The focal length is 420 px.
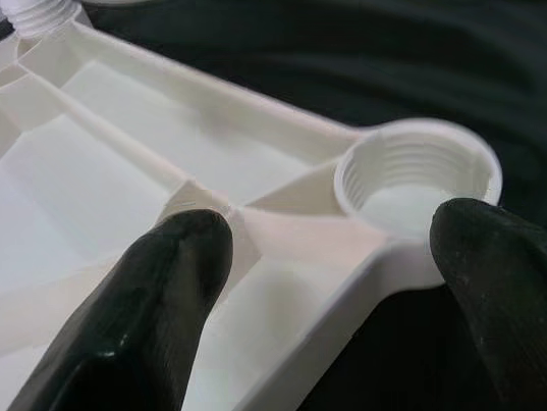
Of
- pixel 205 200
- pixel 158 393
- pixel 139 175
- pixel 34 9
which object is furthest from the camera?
pixel 34 9

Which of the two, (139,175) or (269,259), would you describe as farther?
(139,175)

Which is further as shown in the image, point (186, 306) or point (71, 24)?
point (71, 24)

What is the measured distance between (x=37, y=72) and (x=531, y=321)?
1.139 feet

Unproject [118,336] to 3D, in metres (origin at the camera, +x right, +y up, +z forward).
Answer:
(-0.021, -0.018, 0.059)

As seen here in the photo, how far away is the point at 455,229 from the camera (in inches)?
3.45

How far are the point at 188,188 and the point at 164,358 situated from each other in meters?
0.100

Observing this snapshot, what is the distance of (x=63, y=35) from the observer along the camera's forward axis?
0.321 metres

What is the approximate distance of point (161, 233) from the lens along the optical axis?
0.080 meters

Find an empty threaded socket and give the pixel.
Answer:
(416, 174)

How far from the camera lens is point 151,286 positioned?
65 mm

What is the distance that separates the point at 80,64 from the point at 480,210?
337 mm

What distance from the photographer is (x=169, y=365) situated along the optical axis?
67 mm

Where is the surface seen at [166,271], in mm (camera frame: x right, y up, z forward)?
(-17, -11, 68)

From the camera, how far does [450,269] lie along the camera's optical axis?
0.294 feet

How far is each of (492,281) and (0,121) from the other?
305mm

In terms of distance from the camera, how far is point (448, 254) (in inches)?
3.56

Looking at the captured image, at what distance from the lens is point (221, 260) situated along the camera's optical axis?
0.309ft
